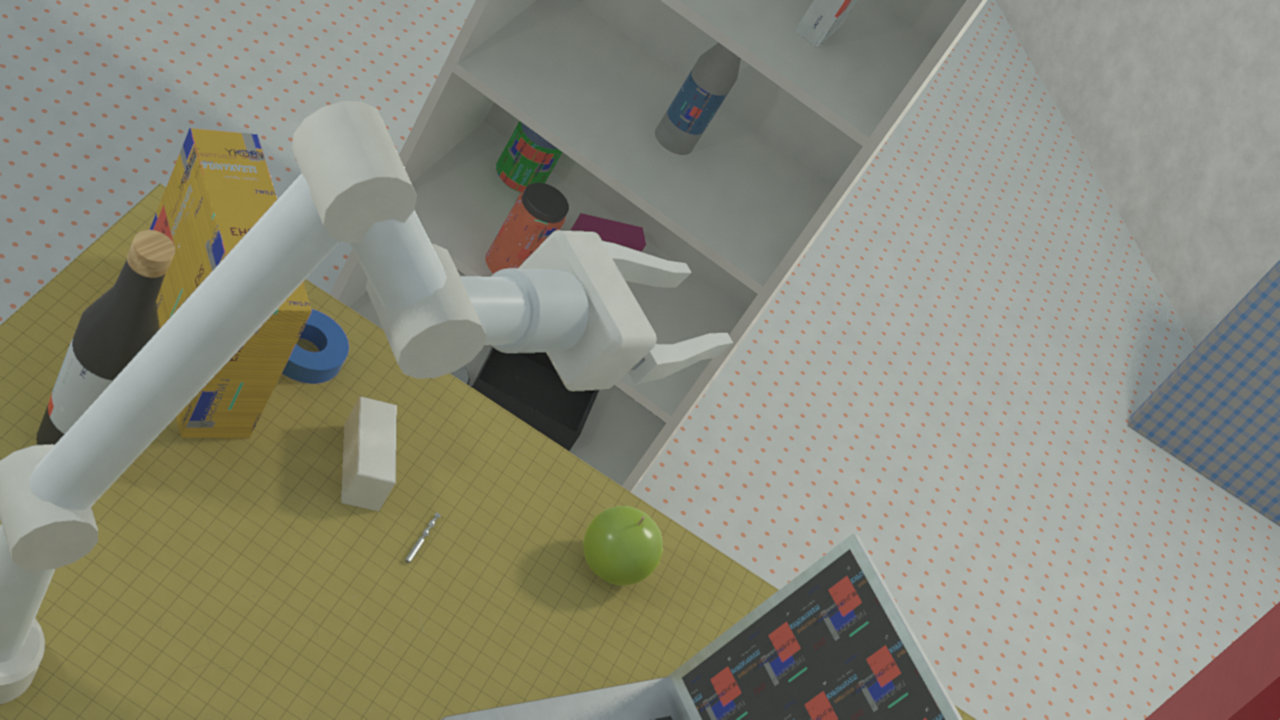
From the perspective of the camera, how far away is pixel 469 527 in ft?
5.450

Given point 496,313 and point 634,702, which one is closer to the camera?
point 496,313

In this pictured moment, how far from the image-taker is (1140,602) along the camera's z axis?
3.488 meters

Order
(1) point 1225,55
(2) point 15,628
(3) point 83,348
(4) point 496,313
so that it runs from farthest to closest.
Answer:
1. (1) point 1225,55
2. (3) point 83,348
3. (2) point 15,628
4. (4) point 496,313

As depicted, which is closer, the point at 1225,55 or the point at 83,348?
the point at 83,348

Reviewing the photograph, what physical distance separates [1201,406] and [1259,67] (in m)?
0.775

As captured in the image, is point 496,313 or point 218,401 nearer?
point 496,313

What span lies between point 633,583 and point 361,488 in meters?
0.248

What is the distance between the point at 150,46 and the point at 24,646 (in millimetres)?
2103

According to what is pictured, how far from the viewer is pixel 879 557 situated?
3262 millimetres

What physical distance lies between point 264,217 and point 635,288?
1840 millimetres

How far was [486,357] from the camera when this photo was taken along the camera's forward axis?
123.43 inches

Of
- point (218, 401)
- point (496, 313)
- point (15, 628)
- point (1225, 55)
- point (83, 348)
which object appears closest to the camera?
point (496, 313)

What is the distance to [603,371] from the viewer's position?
4.143 feet

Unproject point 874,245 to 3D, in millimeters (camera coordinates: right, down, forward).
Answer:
(461, -225, 3852)

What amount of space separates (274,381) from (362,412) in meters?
0.095

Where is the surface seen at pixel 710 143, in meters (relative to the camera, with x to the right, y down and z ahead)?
(0.100, -0.308, 2.793)

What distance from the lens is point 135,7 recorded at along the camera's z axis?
10.971 feet

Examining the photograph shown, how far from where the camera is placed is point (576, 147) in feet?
8.686

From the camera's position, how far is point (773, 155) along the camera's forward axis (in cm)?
284.3

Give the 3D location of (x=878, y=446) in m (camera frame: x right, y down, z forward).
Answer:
(0.420, 0.152, 3.451)

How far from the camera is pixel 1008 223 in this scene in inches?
162.31

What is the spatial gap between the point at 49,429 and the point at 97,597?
5.48 inches
